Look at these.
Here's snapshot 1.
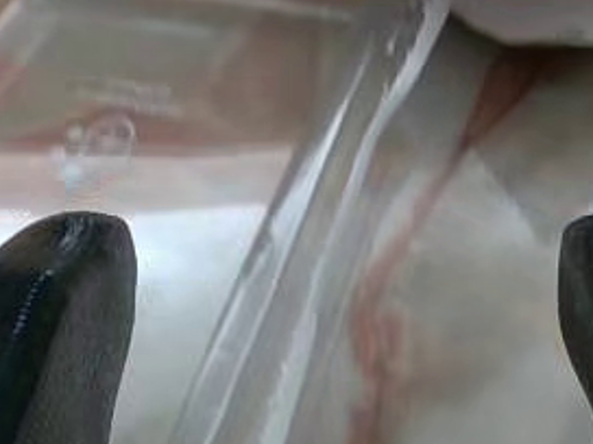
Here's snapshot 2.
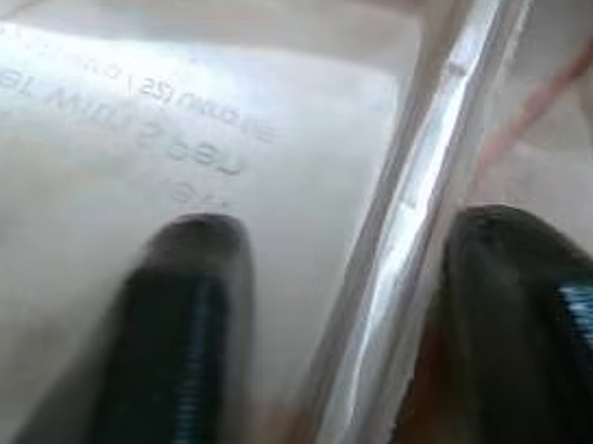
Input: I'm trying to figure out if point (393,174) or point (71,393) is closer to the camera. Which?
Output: point (71,393)
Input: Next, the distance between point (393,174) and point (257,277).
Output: about 0.022m
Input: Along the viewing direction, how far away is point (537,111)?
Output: about 0.126m
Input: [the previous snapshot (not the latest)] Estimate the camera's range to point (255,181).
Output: about 0.171m
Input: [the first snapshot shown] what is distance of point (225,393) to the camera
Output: about 0.144m
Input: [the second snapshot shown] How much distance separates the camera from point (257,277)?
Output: about 0.108m
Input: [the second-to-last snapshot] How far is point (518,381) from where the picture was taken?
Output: about 0.140m
